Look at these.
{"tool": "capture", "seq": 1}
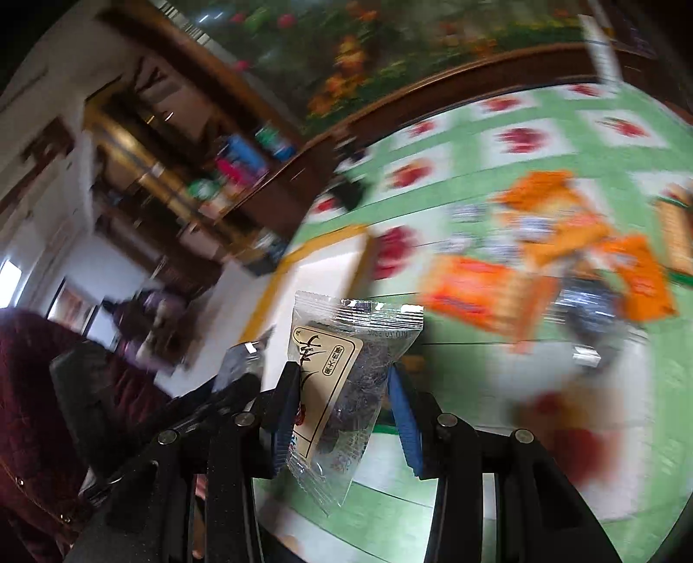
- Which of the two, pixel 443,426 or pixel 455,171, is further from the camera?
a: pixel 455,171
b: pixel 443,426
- a
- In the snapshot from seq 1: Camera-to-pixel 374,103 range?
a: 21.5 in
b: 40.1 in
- b
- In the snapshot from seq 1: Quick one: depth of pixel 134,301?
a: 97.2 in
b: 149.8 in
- a
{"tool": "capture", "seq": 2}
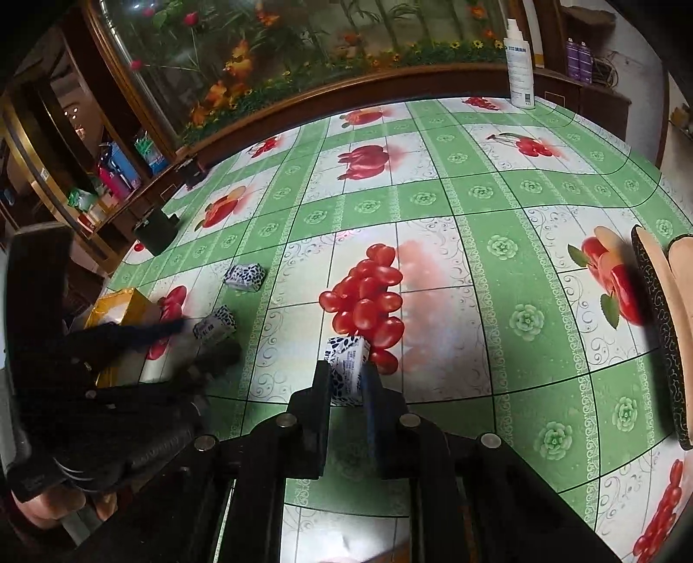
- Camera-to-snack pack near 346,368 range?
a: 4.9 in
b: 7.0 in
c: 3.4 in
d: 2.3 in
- a
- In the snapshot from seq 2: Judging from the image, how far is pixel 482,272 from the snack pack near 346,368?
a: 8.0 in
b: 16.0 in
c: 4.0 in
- c
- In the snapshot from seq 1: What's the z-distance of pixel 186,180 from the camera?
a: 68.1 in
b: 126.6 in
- a
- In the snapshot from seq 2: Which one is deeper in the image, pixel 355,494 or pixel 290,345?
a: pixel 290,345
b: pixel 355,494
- a
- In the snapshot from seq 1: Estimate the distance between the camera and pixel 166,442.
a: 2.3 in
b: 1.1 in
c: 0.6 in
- a
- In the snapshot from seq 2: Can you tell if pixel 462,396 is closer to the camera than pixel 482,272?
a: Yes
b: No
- a
